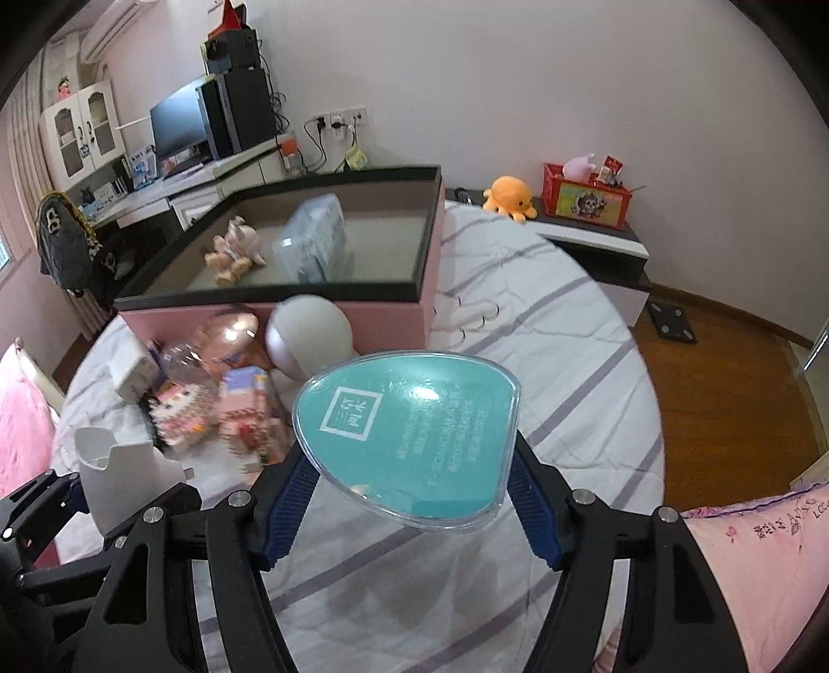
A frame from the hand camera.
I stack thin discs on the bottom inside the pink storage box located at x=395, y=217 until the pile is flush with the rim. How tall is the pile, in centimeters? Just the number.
5.1
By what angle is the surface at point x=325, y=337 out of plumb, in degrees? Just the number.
41
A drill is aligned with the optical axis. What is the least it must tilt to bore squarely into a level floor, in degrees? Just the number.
45
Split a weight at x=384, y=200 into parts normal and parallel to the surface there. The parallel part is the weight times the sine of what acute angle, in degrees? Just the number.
79
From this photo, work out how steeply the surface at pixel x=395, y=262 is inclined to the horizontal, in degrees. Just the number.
1
